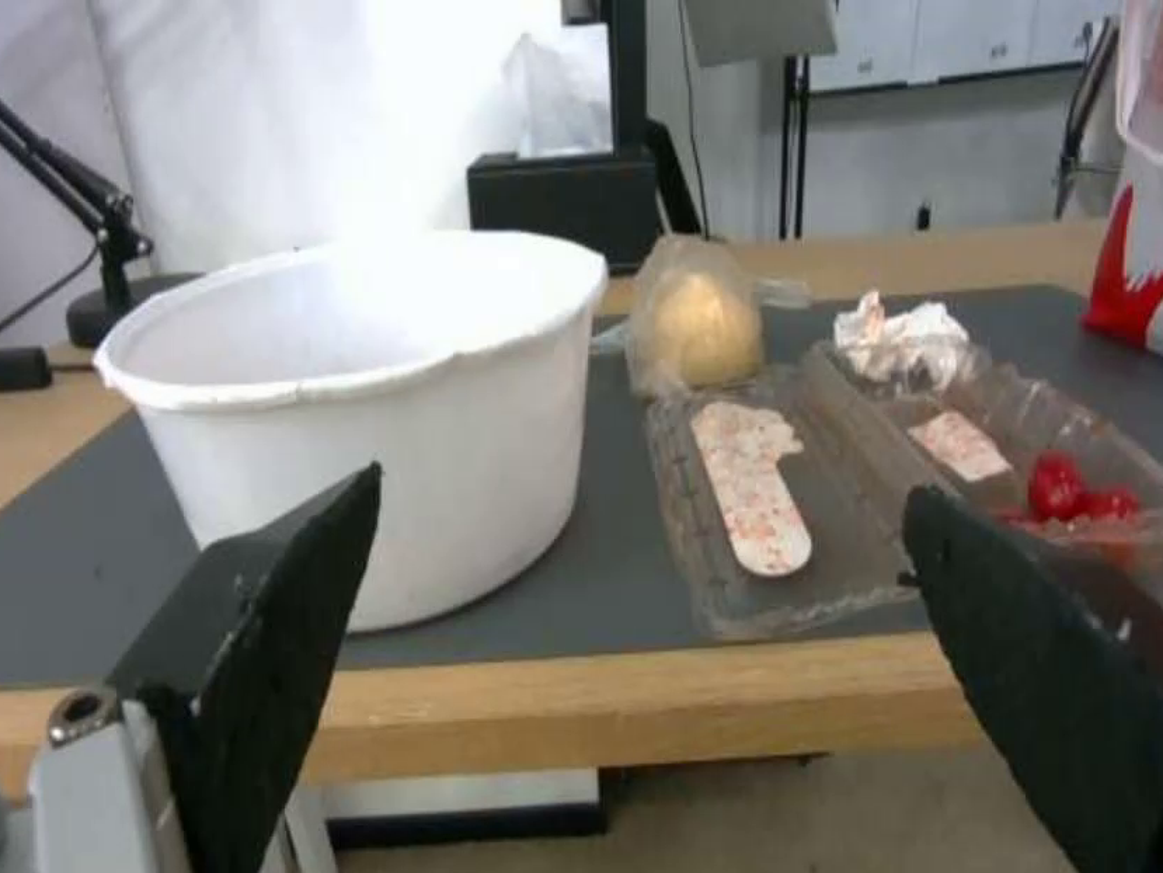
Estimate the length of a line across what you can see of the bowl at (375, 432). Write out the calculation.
Real size ≈ 18.1 cm
Endpoints: (167, 476), (586, 388)
Size in the image = √((586 − 167)² + (476 − 388)²) = 428 px
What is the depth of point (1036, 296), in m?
0.60
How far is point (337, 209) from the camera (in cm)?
84.5
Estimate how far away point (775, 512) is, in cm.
33.2
